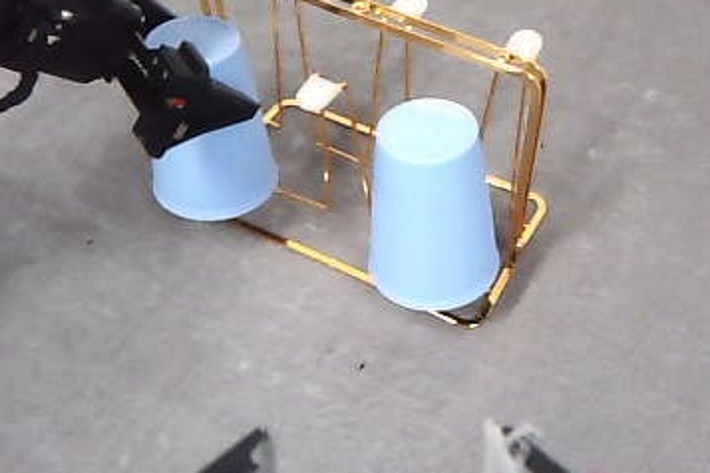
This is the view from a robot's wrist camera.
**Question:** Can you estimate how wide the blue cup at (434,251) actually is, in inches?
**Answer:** Roughly 2.6in.

